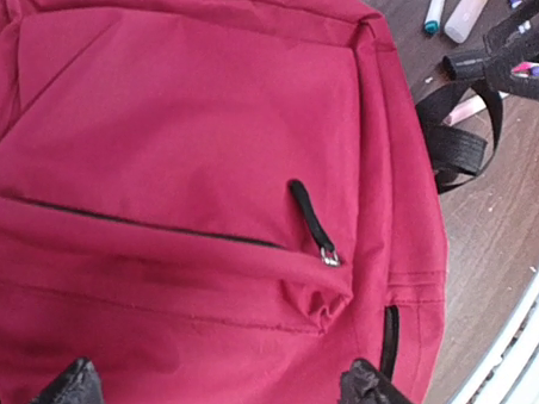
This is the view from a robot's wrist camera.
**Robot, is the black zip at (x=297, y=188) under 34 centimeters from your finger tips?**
yes

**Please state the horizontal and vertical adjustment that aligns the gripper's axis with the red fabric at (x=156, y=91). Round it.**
4 centimeters to the left, 4 centimeters up

